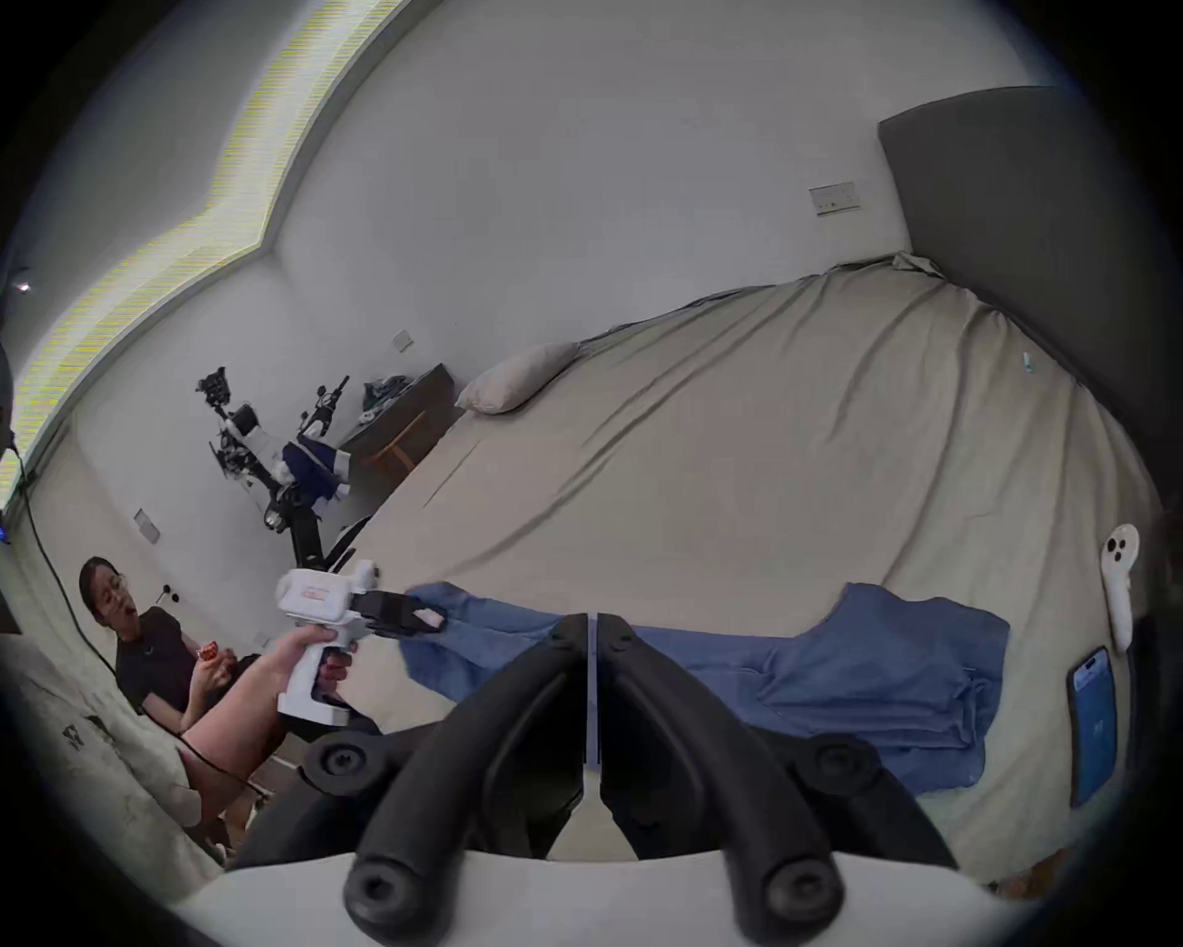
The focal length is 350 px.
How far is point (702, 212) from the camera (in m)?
0.959
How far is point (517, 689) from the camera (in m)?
0.066
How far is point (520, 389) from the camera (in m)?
1.157
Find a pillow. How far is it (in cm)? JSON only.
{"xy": [511, 383], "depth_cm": 114.8}
